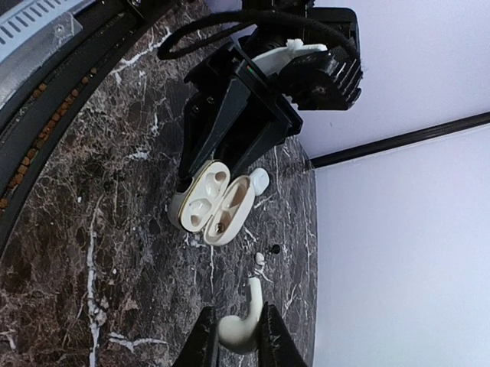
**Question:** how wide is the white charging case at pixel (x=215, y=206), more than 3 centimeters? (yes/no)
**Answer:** yes

